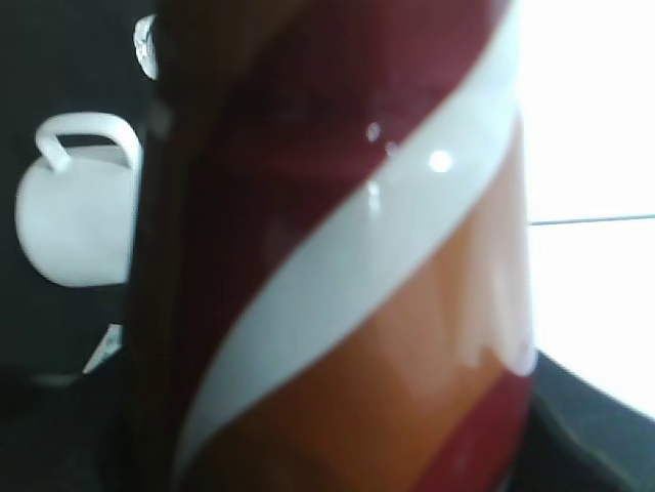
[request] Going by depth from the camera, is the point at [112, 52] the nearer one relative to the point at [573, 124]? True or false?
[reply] true
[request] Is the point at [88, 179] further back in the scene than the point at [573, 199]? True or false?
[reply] false
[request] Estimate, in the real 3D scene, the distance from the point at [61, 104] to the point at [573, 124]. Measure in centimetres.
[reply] 45.1cm
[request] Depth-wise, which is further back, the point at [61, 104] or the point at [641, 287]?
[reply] the point at [641, 287]
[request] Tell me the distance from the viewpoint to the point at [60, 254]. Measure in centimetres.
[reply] 24.9cm
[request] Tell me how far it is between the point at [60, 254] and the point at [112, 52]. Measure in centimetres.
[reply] 16.6cm
